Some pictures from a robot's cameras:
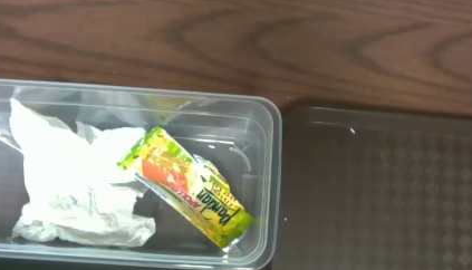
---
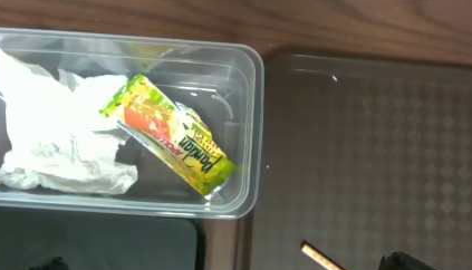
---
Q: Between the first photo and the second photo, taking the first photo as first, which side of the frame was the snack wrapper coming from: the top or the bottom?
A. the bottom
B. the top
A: A
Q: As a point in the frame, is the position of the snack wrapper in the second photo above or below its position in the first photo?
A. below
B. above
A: B
